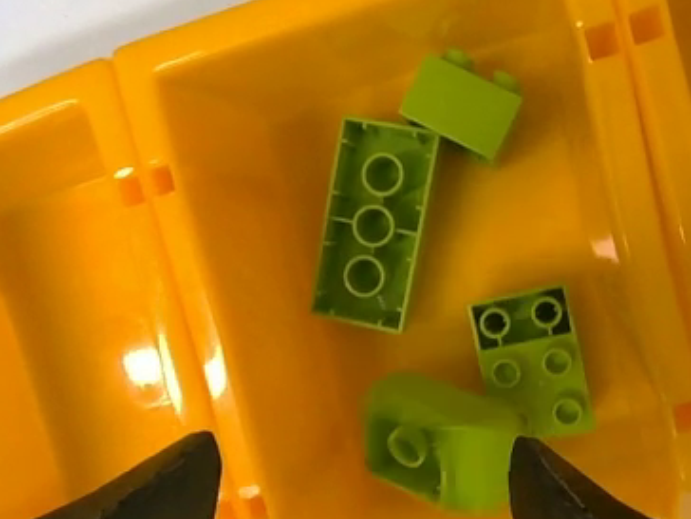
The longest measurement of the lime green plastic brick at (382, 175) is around 62 millimetres.
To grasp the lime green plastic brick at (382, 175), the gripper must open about 31 millimetres.
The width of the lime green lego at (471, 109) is 19 millimetres.
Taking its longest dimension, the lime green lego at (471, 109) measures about 31 millimetres.
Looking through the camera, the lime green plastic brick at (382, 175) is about 235 millimetres away.
